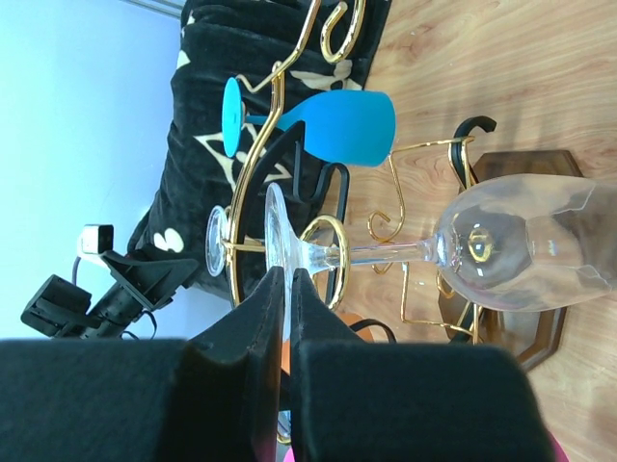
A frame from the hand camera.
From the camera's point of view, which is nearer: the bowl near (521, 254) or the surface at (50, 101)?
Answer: The bowl near (521, 254)
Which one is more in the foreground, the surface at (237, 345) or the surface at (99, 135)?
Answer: The surface at (237, 345)
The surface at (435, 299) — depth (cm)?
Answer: Around 47.2 centimetres
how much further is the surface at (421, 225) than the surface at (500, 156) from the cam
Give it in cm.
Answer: Around 10.7 centimetres
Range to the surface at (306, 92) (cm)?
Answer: Around 63.5 centimetres
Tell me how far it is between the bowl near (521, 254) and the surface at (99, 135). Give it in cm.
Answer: Around 87.9 centimetres
